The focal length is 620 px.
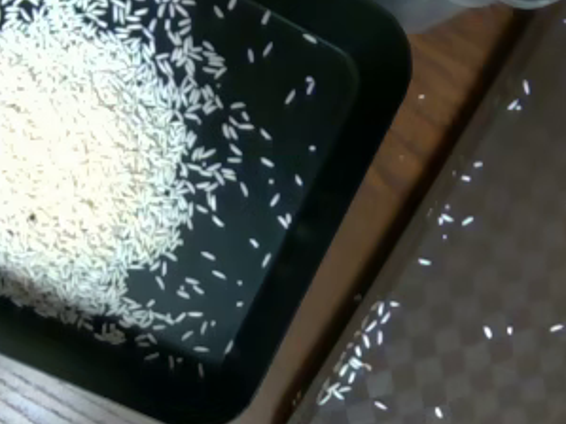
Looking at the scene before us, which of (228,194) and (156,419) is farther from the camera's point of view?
(228,194)

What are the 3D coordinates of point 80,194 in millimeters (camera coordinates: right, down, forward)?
(-89, -8, 264)

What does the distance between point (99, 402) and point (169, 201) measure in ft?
0.327

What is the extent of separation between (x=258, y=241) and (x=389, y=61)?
9.5 cm

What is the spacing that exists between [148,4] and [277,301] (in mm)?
141

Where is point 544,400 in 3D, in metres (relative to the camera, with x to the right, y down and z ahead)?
(0.130, 0.095, 0.310)

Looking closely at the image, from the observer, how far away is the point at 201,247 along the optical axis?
27.8 cm

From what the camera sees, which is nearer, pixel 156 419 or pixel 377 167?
pixel 156 419

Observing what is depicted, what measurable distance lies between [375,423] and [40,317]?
166 mm

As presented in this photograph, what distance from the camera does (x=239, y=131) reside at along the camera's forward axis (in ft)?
0.912

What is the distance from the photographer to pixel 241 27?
276mm

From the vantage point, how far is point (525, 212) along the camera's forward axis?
0.303 metres

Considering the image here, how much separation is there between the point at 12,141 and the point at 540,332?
0.865 feet

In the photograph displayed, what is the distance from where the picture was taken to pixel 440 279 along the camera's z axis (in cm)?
29.7

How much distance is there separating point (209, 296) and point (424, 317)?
0.104 meters

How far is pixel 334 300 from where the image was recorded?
29.3cm

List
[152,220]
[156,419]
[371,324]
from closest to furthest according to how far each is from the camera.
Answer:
[156,419]
[152,220]
[371,324]

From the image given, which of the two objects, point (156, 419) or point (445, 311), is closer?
point (156, 419)

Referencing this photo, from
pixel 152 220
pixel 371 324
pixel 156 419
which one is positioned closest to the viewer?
pixel 156 419

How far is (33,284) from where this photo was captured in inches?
10.44

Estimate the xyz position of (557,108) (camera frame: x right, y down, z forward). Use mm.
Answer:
(129, -48, 303)

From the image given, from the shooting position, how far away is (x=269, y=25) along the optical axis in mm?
278

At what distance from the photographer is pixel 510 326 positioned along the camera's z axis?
0.999 feet
